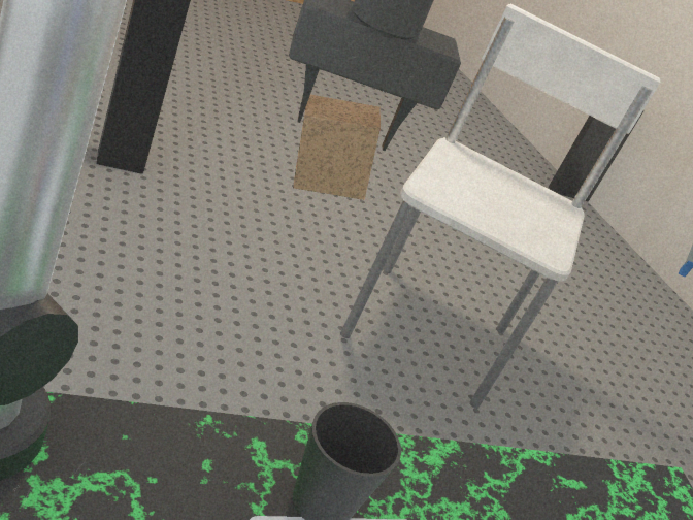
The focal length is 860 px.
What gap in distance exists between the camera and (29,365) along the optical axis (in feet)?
2.019

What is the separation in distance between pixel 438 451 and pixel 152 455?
0.291 meters

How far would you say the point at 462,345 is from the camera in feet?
7.863

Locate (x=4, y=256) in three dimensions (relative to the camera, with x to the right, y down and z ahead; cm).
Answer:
(-22.1, -0.2, 56.1)

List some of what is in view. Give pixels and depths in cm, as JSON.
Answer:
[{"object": "box", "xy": [337, 147], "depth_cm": 81.1}, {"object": "cup", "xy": [350, 448], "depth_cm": 76.3}]

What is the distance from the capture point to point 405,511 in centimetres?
78.7

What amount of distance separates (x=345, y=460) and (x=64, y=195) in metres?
0.355

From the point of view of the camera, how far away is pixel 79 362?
184.4 cm

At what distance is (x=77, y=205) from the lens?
2275 millimetres

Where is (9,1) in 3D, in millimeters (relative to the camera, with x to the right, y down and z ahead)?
(-187, -144, 484)

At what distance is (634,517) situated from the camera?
892mm

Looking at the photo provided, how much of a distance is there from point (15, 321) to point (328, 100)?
0.375 metres

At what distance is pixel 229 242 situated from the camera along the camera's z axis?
7.828 feet

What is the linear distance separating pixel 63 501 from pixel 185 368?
4.190ft

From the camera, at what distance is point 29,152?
1.709 feet

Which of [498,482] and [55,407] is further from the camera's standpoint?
[498,482]
